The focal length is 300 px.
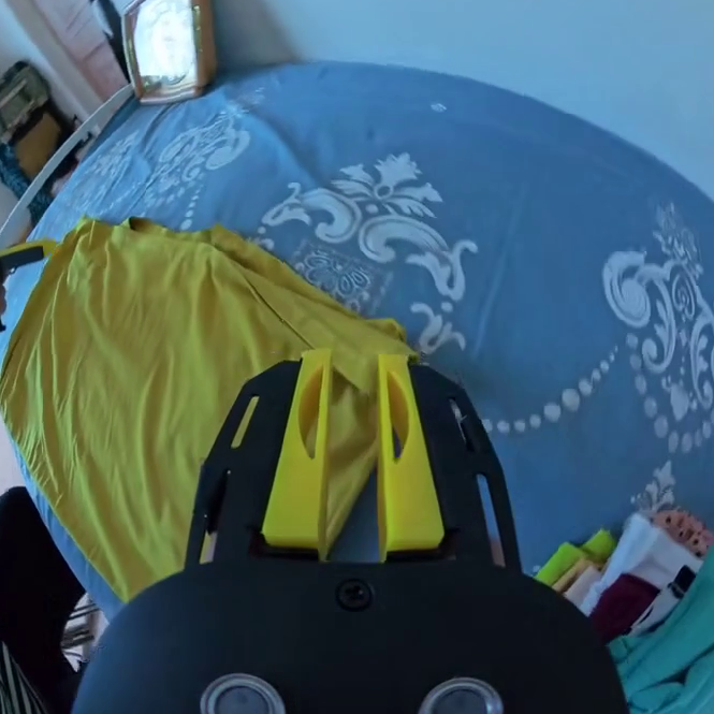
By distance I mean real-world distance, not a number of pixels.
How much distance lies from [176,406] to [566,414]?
0.463 m

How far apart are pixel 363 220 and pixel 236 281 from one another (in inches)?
7.50

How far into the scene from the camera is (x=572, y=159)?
14.57 inches

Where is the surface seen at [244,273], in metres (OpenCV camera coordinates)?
(-0.149, -0.111, 0.376)

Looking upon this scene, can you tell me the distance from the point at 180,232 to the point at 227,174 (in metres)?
0.144

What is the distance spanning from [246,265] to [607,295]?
48.4 centimetres

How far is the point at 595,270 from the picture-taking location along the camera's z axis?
319mm

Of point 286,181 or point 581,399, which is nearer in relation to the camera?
point 581,399

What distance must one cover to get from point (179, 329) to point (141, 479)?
0.695ft

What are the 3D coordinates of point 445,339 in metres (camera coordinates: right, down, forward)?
(0.098, -0.020, 0.329)

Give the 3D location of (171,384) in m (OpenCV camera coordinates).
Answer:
(-0.248, 0.036, 0.358)

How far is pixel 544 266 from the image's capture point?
0.333 m

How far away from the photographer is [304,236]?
0.406m

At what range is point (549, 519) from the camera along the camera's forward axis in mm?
249

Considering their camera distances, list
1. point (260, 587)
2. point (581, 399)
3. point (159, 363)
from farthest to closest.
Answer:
point (159, 363), point (581, 399), point (260, 587)

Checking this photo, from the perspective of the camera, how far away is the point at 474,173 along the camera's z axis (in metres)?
0.391

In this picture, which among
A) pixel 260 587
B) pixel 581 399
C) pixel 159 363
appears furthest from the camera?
pixel 159 363

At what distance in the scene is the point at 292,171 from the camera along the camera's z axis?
0.451m

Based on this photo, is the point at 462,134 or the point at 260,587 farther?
the point at 462,134

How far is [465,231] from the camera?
1.200ft

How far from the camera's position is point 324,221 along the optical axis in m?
0.406

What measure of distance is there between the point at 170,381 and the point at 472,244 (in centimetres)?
43.8

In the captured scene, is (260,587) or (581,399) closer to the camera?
(260,587)
